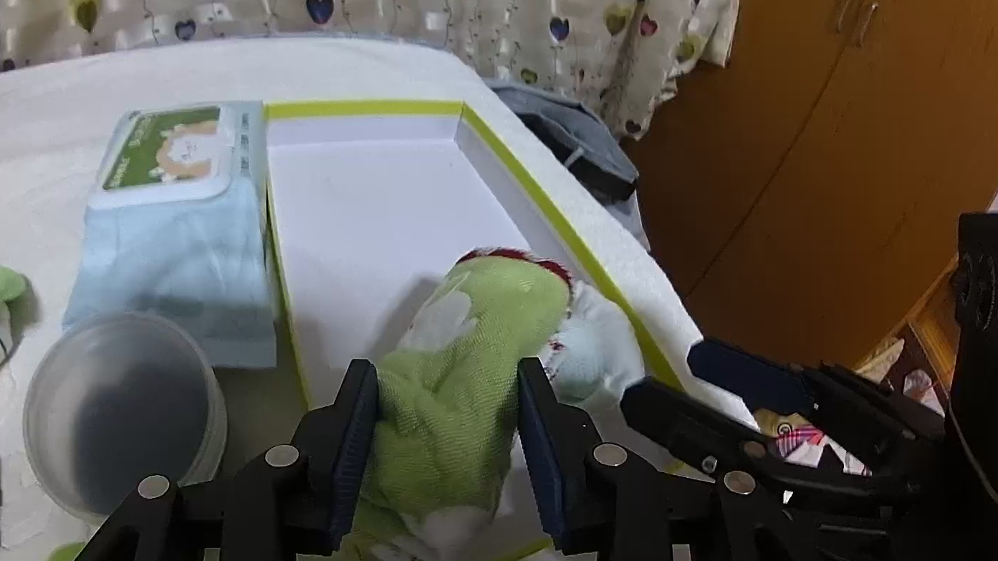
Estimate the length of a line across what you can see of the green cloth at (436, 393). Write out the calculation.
True span ~ 3.8 cm
Endpoints: (377, 372), (516, 422)
Span in the image = sqrt((516 - 377)**2 + (422 - 372)**2) = 148 px
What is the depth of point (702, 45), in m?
0.74
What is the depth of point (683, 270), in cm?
94.5
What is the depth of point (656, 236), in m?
1.01
